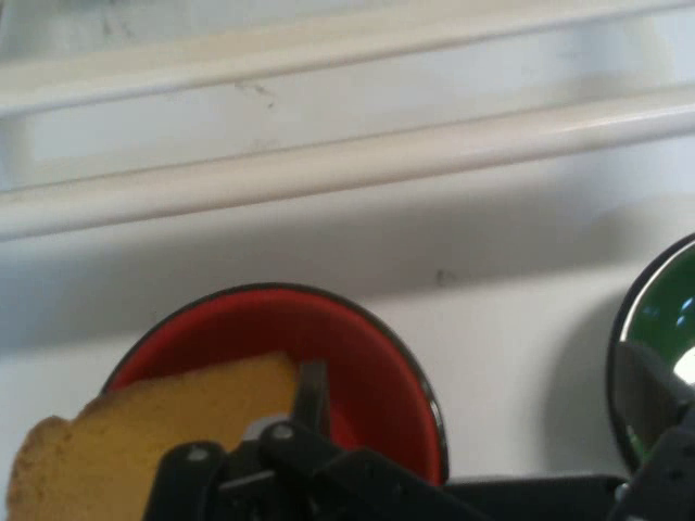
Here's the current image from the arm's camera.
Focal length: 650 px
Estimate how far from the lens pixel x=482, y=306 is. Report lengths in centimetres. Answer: 34.6 centimetres
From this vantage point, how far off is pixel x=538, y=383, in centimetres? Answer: 33.1 centimetres
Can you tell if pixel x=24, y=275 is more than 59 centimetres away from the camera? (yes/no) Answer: no
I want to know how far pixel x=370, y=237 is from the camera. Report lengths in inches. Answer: 14.3 inches
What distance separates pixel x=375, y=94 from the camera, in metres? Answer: 0.392 metres
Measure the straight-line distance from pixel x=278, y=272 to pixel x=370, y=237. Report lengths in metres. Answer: 0.055 metres
